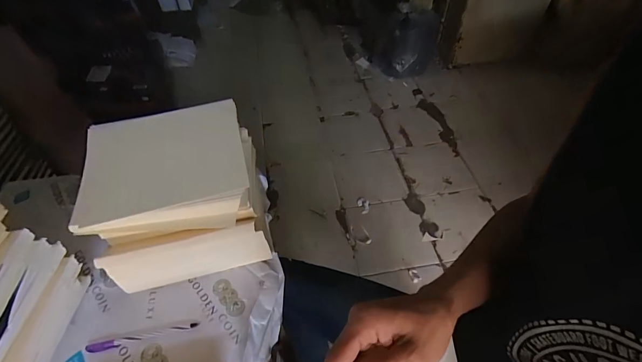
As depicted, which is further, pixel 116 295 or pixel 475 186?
pixel 475 186

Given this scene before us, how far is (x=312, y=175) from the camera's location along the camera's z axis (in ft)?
5.19

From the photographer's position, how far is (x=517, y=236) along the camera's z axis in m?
0.38

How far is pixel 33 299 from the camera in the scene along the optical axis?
36.5 centimetres

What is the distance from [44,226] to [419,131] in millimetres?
1562

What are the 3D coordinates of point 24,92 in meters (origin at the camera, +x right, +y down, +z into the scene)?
(-1.230, -0.365, 1.362)

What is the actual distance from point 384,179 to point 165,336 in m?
1.31

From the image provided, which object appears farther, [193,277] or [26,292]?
[193,277]

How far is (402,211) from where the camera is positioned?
137.1cm

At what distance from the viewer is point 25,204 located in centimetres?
60.9

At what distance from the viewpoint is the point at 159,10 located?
1997 mm

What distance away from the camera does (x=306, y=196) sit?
62.49 inches

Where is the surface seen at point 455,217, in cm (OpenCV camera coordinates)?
(55.5, 15.0, 135.5)

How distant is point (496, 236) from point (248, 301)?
1.145 feet

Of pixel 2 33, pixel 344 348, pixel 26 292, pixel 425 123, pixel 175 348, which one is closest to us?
pixel 344 348

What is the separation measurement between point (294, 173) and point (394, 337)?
131.5 centimetres

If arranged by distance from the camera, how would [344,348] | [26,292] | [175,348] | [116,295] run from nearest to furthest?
[344,348] < [26,292] < [175,348] < [116,295]

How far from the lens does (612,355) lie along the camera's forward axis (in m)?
0.22

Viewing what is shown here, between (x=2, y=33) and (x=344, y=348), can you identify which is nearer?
(x=344, y=348)

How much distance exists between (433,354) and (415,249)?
1.05 metres

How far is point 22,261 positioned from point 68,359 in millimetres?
163

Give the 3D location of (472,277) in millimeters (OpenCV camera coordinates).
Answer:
(150, 96, 327)

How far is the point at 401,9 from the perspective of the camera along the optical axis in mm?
1938
